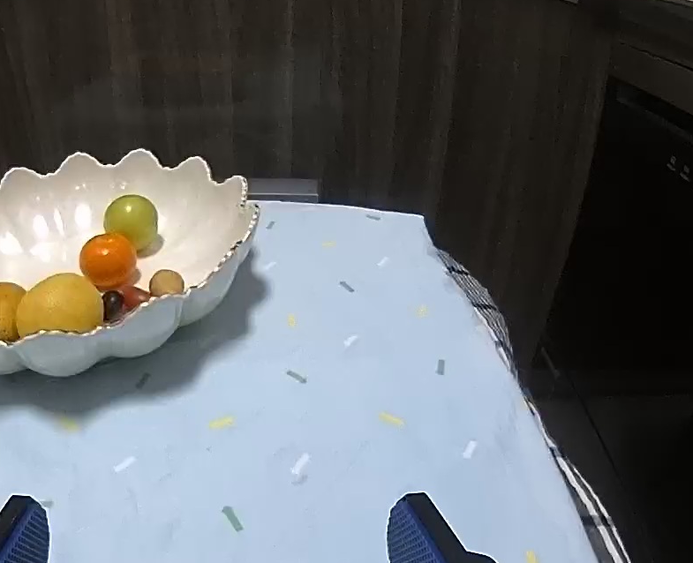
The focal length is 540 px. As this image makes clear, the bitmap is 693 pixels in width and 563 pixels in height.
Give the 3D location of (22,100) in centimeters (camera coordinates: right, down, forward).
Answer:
(-42.3, -26.7, 62.3)

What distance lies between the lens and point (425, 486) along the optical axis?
0.891 feet

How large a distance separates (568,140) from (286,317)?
58.7 cm

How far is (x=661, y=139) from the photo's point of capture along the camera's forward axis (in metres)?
0.571

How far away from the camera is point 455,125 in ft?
2.416

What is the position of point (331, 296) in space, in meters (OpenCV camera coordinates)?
(-0.011, 0.012, 0.419)

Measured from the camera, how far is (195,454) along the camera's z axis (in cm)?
27.7

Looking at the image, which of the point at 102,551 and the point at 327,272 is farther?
the point at 327,272

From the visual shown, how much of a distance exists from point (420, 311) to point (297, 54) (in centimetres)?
42.1

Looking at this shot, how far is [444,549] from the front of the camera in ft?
0.297

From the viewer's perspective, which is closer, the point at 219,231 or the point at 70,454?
the point at 70,454

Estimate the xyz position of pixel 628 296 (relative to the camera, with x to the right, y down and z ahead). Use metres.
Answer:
(0.384, 0.007, 0.664)

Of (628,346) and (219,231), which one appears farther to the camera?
(628,346)

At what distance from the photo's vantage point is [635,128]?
0.622 m

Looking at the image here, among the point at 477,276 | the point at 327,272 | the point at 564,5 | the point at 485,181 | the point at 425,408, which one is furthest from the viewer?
the point at 477,276

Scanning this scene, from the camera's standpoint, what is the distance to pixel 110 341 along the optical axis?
0.280 meters

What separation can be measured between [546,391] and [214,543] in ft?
2.502

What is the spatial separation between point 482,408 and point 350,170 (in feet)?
1.633

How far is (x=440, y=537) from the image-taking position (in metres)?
0.094

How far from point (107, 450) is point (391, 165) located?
1.929 ft

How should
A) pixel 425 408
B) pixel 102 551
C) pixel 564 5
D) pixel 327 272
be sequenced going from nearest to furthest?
1. pixel 102 551
2. pixel 425 408
3. pixel 327 272
4. pixel 564 5

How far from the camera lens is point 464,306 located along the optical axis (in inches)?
16.04

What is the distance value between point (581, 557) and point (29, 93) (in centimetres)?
77.6
